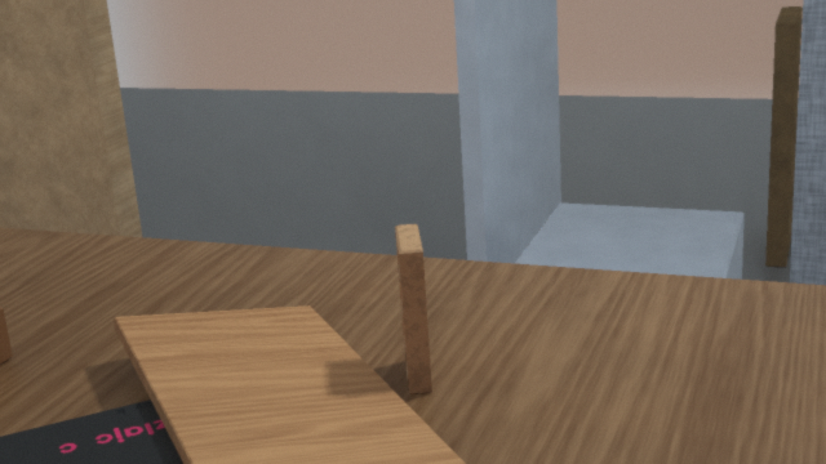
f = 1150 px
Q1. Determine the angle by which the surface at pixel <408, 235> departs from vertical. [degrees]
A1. 90 deg

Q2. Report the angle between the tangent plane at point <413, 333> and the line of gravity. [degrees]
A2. 0 deg

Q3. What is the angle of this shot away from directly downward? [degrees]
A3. 71 deg

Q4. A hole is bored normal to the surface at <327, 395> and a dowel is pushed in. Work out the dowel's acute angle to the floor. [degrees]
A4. 80 deg

